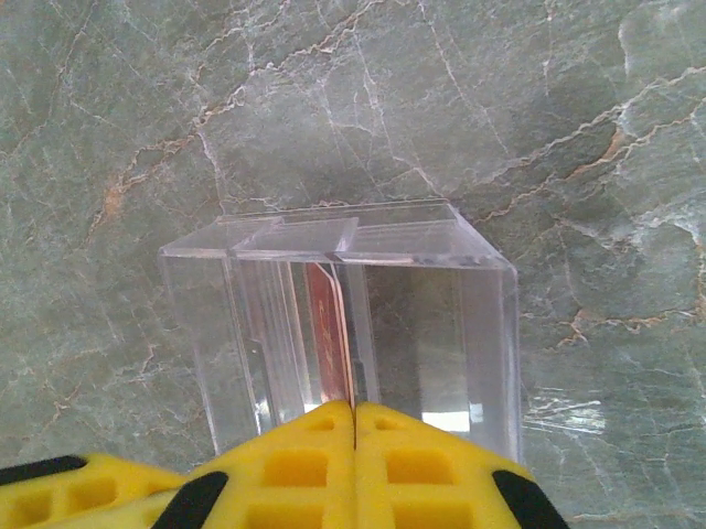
Operator: What distance is pixel 646,241 from the camera at? Answer in a sentence.
Robot: Pixel 646,241 sits 115 millimeters from the camera.
Operator: Calculate the distance from pixel 258,268 to pixel 669,94. Answer in a sentence.
Robot: Going straight from pixel 258,268 to pixel 669,94 covers 138 millimeters.
Operator: Pixel 669,94 is how far from the camera? Answer in a sentence.
Robot: By my estimate, pixel 669,94 is 105 millimeters from the camera.
Operator: Can you tell how far pixel 651,276 is from the camera? Answer in a sentence.
Robot: The range from the camera to pixel 651,276 is 116 millimeters.
Operator: closest to cam between pixel 199,479 and pixel 633,175? Answer in a sentence.
Robot: Measured from the camera, the closer of pixel 199,479 and pixel 633,175 is pixel 199,479.
Operator: How far is pixel 651,276 from pixel 199,479? Answer in a sentence.
Robot: The Euclidean distance from pixel 651,276 to pixel 199,479 measures 120 millimeters.
Operator: How far does pixel 646,241 sit from pixel 170,302? Answer in a sentence.
Robot: The estimated distance from pixel 646,241 to pixel 170,302 is 184 millimeters.
